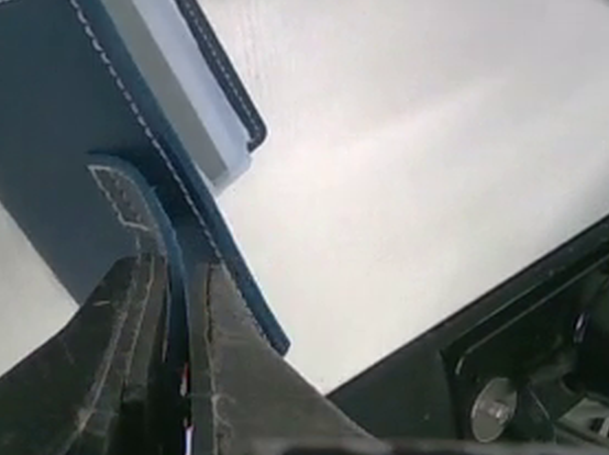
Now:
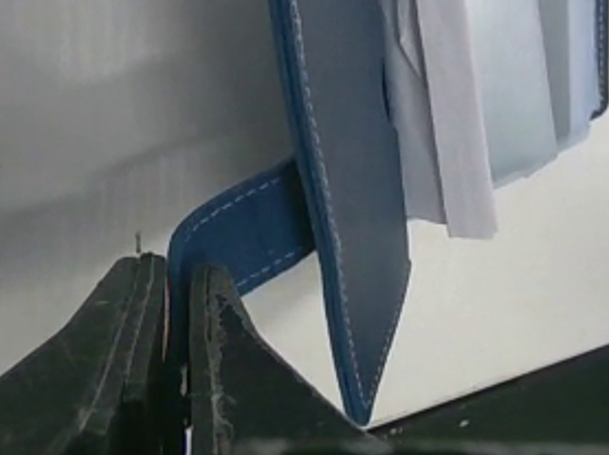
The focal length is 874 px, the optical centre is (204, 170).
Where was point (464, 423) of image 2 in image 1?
out of view
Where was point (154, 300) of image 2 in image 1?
on the gripper
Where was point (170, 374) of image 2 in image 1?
on the gripper
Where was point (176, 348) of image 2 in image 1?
on the gripper
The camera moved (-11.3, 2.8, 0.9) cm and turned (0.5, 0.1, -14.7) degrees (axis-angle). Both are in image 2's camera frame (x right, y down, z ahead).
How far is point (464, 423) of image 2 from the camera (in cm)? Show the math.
Same point in image 1: out of view, so can't triangulate
Depth ~ 29.2 cm
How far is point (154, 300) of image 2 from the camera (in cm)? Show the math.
Same point in image 1: it moves with the camera, so can't triangulate
Depth ~ 12.2 cm
